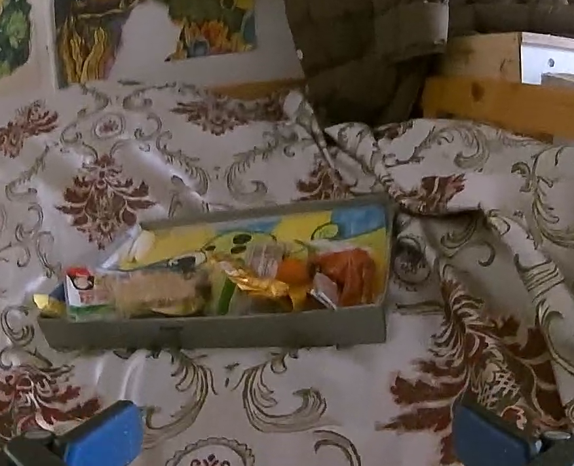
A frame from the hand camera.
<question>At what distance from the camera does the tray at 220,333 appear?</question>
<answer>40.0 centimeters</answer>
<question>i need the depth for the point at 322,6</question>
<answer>88.5 centimeters</answer>
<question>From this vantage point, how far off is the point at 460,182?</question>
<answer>43.8 centimeters</answer>
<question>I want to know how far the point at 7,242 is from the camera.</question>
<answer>64.6 centimeters</answer>
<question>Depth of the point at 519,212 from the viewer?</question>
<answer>36.1 centimeters</answer>
